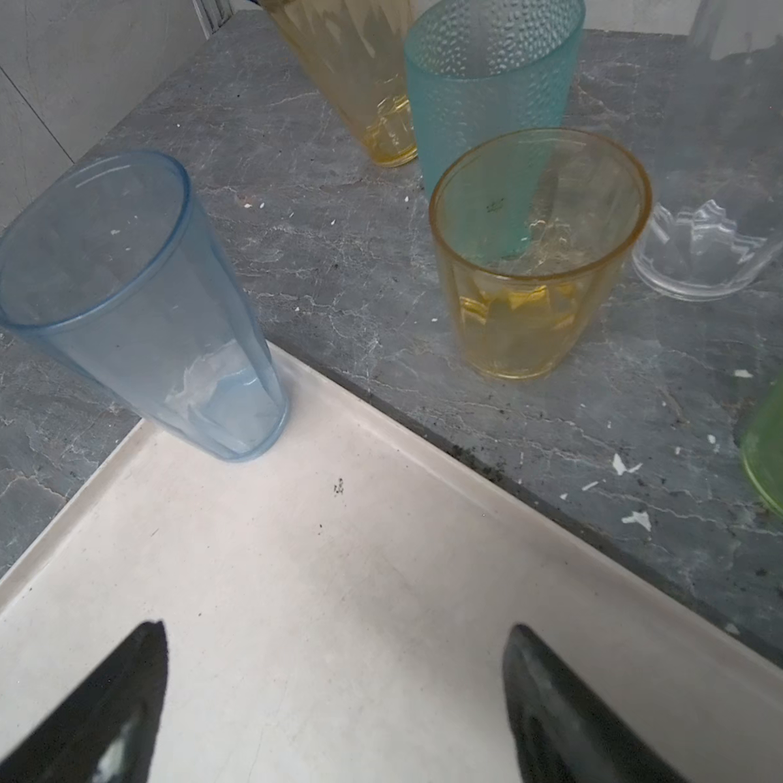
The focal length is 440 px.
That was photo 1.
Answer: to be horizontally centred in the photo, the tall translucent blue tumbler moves right.
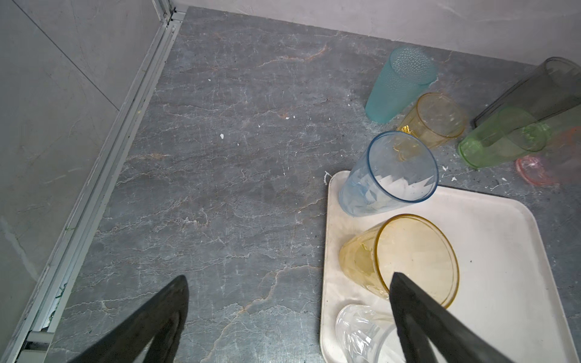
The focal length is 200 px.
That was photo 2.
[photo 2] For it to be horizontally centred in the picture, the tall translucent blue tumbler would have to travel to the left.
